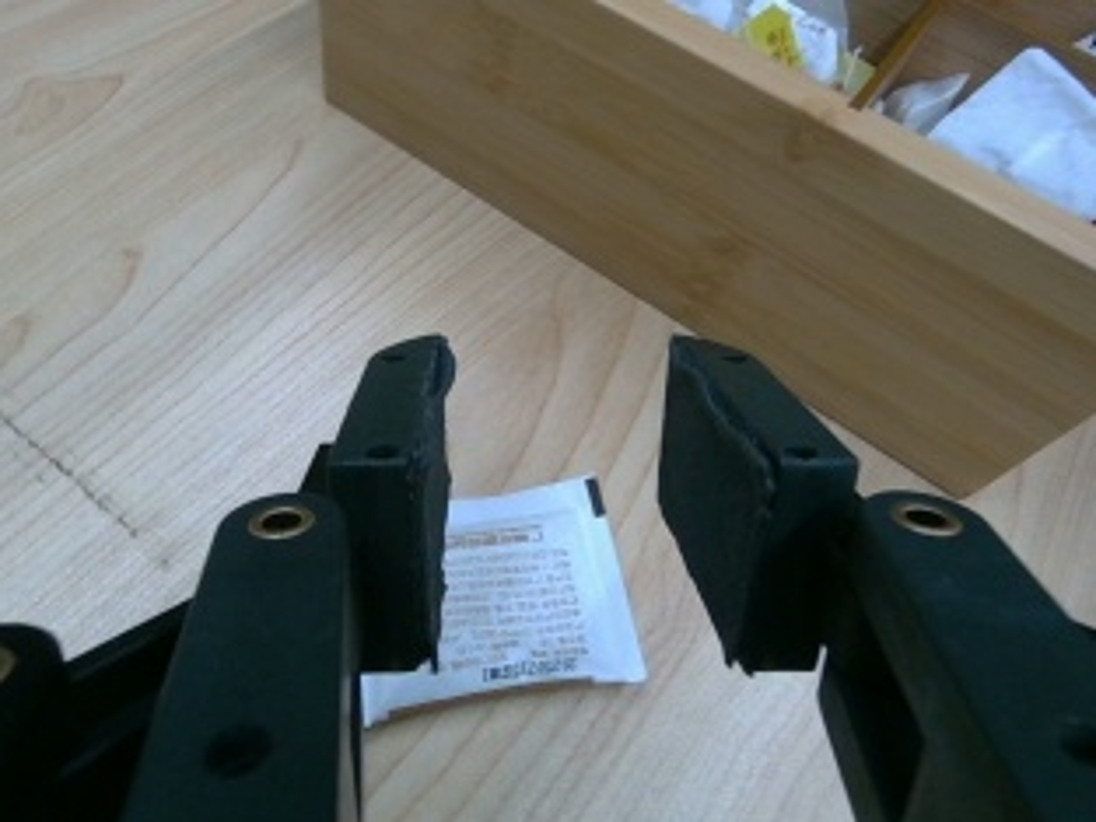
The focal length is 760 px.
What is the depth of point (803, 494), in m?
0.078
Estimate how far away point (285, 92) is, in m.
0.250
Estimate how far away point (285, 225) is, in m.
0.219
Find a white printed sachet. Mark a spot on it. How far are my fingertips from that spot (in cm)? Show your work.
Where the fingertips would meet: at (537, 387), depth ~ 10.8 cm
White printed sachet: at (516, 606), depth ~ 16.4 cm
Forward = object depth - fingertip depth = 16.4 - 10.8 = 5.6 cm
Right of the fingertips ~ -0.2 cm
Down from the fingertips ~ 4.5 cm
Total distance = sqrt(forward**2 + right**2 + down**2) = sqrt(5.6**2 + (-0.2)**2 + 4.5**2) = 7.2 cm
